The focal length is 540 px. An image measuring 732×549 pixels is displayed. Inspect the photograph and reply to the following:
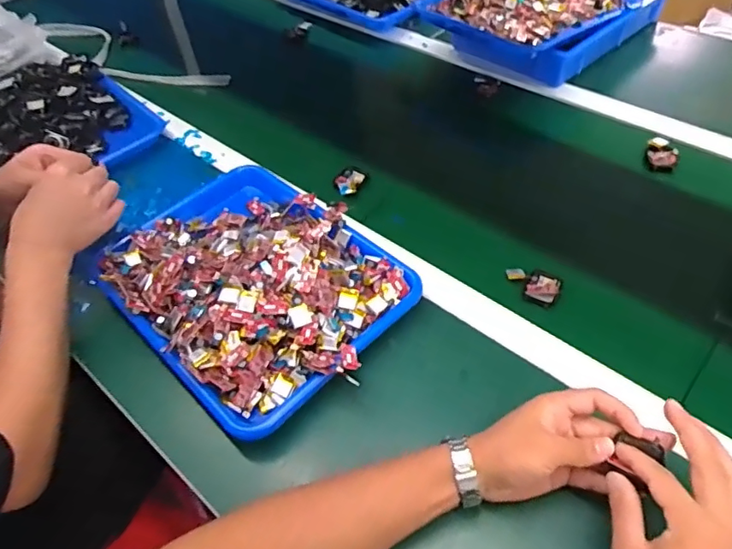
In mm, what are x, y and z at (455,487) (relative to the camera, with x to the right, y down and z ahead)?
(70, 165, 420)

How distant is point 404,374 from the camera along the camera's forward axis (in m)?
0.574

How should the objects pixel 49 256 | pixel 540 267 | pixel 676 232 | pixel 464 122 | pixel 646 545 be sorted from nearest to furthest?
pixel 646 545 → pixel 49 256 → pixel 540 267 → pixel 676 232 → pixel 464 122

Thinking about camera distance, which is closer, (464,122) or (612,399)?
(612,399)

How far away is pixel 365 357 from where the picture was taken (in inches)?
21.94

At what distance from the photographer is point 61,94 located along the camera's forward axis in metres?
0.822

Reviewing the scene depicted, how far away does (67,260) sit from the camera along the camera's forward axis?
0.577m

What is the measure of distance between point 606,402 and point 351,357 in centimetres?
22.5

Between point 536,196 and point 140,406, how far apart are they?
875 millimetres

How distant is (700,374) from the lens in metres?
0.513

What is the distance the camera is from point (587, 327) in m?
0.563

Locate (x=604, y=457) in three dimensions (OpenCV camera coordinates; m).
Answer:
(0.182, 0.139, 0.407)

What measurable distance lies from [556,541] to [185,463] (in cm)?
46.2

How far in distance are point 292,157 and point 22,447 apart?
0.610 m

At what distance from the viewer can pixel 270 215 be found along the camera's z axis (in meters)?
0.665

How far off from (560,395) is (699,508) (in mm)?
117

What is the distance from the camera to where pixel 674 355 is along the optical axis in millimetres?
533

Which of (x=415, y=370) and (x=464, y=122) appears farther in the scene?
(x=464, y=122)

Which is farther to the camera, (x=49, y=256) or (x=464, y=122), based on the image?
(x=464, y=122)

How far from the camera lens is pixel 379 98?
110.4 cm

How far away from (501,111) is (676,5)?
1.710 m

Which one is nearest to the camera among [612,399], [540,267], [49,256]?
[612,399]

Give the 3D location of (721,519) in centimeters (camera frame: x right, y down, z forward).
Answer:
(22.8, 15.7, 34.0)
